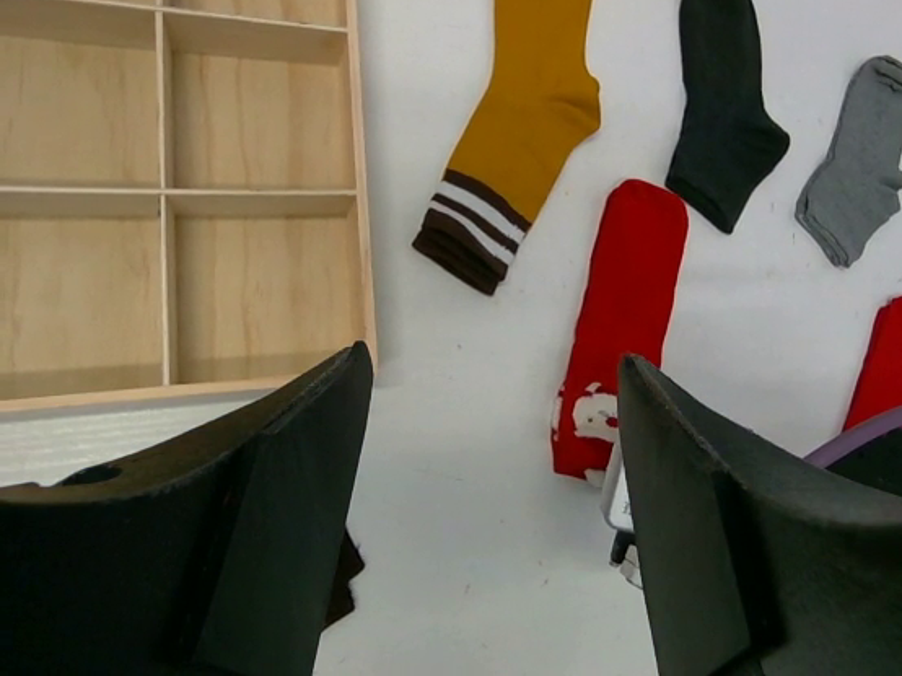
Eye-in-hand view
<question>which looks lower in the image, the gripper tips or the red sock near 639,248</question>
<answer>The gripper tips are lower in the image.</answer>
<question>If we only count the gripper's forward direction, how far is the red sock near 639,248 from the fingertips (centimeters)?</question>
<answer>Roughly 27.6 centimeters.</answer>
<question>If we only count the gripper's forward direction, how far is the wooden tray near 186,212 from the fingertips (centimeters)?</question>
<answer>Roughly 20.1 centimeters.</answer>
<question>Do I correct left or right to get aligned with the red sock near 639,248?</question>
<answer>Pretty sure it's right.</answer>
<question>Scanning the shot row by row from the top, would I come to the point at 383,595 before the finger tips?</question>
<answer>No.</answer>
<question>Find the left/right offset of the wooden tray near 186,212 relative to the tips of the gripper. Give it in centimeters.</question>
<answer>20.2 centimeters left to line up with the wooden tray near 186,212.</answer>
